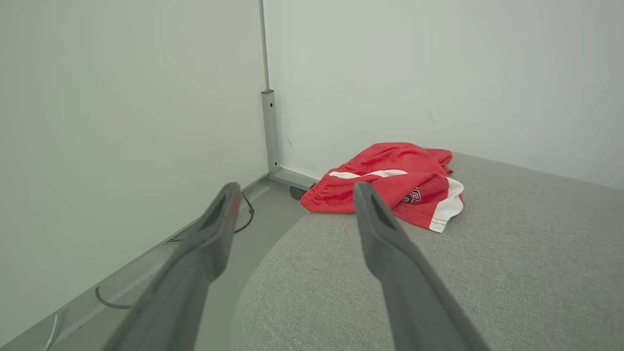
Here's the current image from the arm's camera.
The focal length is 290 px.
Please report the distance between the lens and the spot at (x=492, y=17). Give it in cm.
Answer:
The depth is 58.4 centimetres.
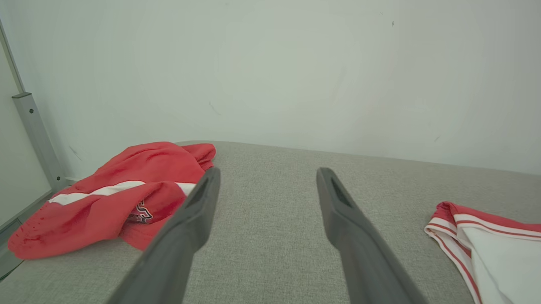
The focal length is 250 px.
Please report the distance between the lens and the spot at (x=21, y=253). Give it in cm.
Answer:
The depth is 23.7 centimetres.
